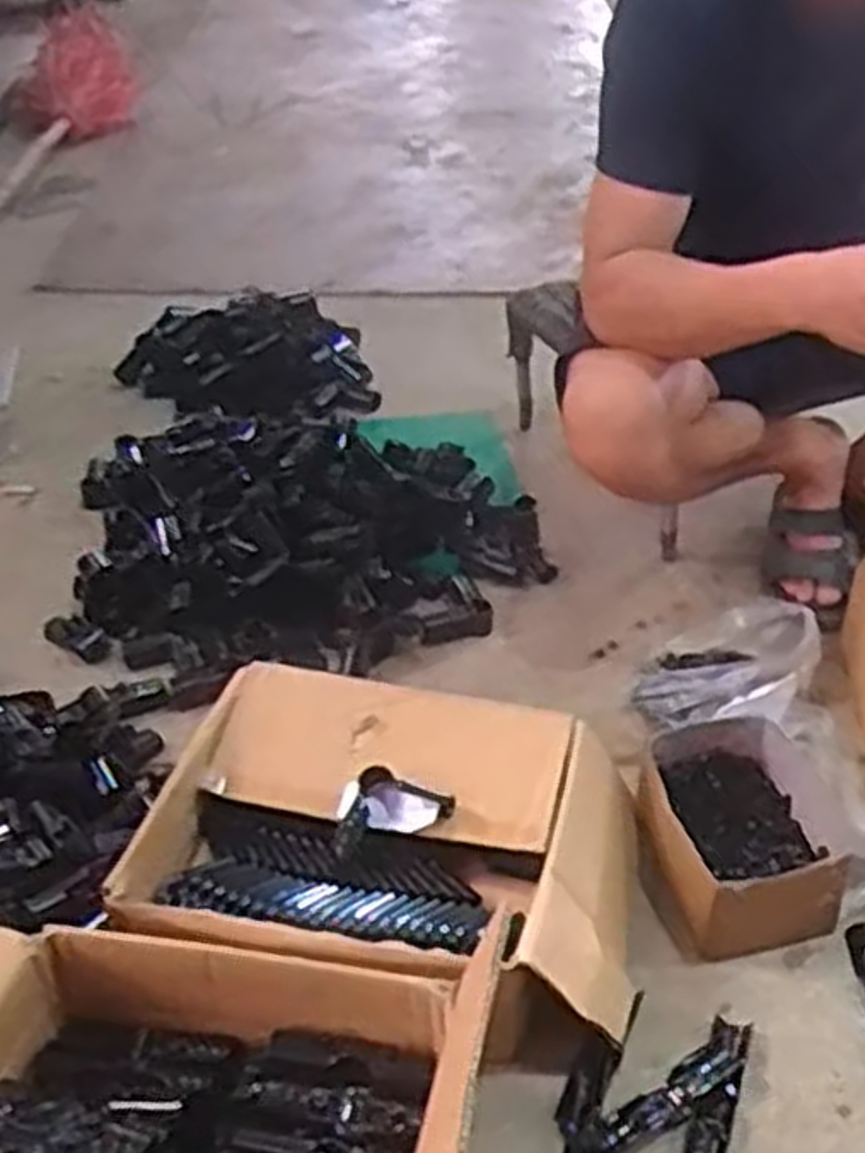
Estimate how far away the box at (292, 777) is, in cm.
103.0
